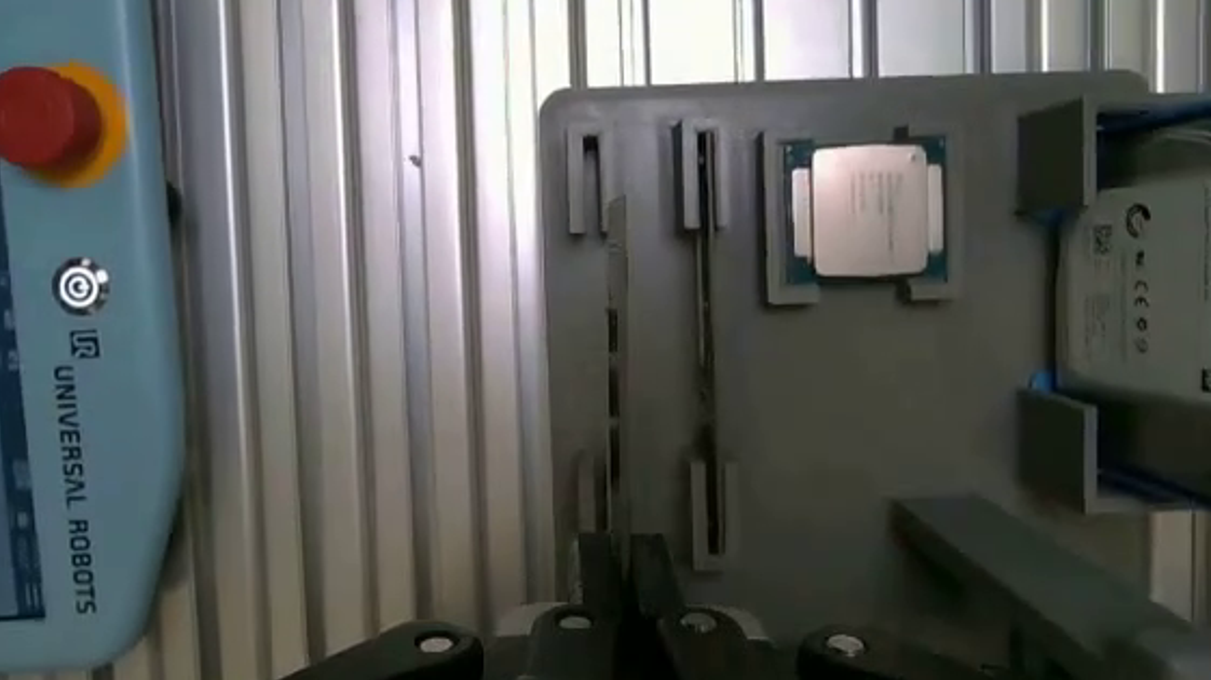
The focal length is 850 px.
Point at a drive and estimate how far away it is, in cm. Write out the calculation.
Pixel: (1160, 292)
Endpoints: (1150, 182), (1150, 393)
Size in pixels = 393 − 182 = 211 px
True size ≈ 6.0 cm
Distance = focal length × true size / size in pixels = 850 × 6.0 / 211 = 24.2 cm
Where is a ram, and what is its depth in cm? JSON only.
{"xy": [616, 359], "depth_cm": 29.0}
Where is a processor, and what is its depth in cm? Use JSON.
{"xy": [864, 214], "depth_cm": 27.5}
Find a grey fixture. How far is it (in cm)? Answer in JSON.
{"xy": [879, 422], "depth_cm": 29.0}
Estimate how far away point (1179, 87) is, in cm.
29.3
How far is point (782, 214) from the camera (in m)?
0.279
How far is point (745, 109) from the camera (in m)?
0.287
